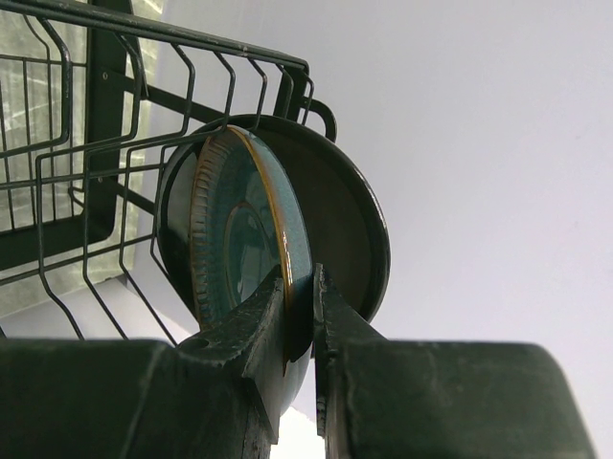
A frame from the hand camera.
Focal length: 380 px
Looking through the camera, the spot at (246, 231) is about 19 centimetres away.
From the viewpoint of this photo, the slate-blue plate near (239, 229) is 19 centimetres away.
The distance from the camera to the black plate near (351, 215) is 19 centimetres.
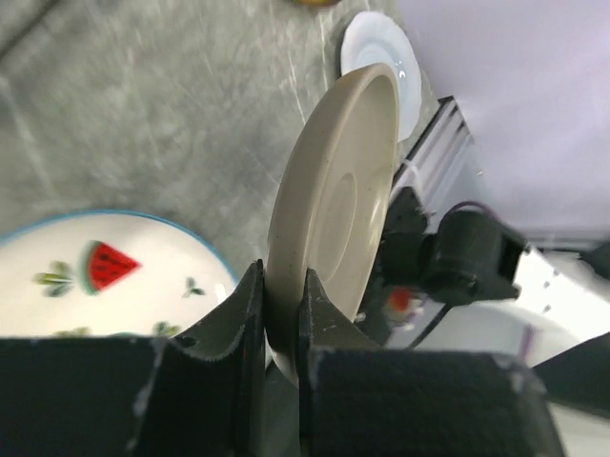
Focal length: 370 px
Looking through the camera, the spot at (227, 223) is about 32 centimetres away.
From the viewpoint of this photo, the spot at (488, 271) is 32 centimetres away.
The distance from the camera to the spot at (238, 278) is 33 centimetres.
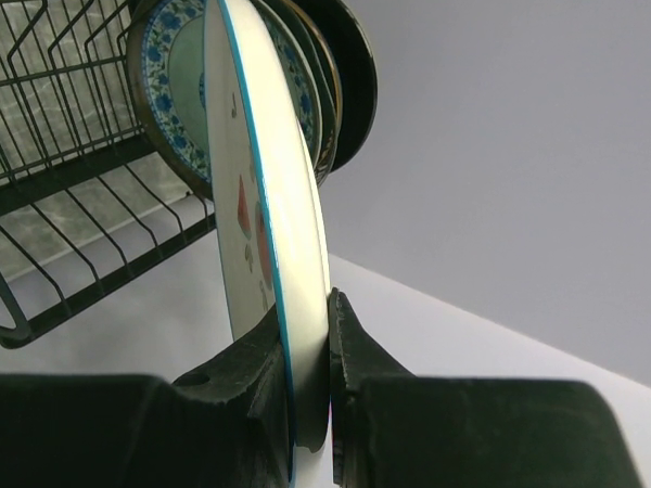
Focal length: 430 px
Looking through the camera, the blue-flowered plate near (157, 84) is about 30 centimetres away.
From the viewpoint of this photo, the black plate near (354, 84) is 29 centimetres away.
The distance from the camera to the spot at (29, 282) is 49 centimetres.
